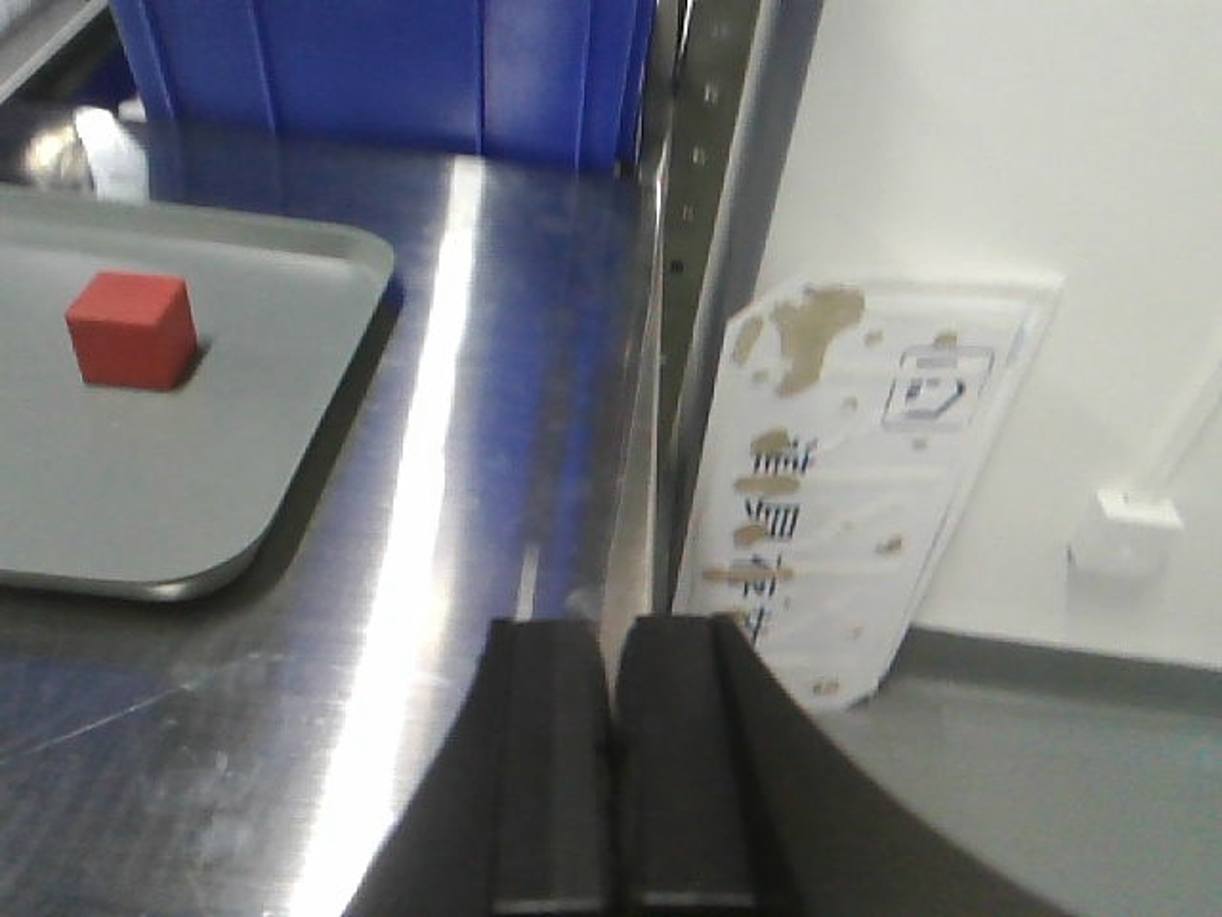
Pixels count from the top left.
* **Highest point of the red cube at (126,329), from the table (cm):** 4.0
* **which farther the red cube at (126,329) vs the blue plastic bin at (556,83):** blue plastic bin
